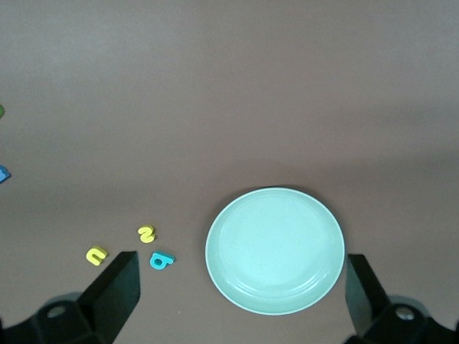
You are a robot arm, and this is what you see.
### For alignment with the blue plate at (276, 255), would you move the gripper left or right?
Right.

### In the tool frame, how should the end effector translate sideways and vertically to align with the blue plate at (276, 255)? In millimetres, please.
Right: 25mm / down: 161mm.

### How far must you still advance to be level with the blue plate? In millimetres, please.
341mm.

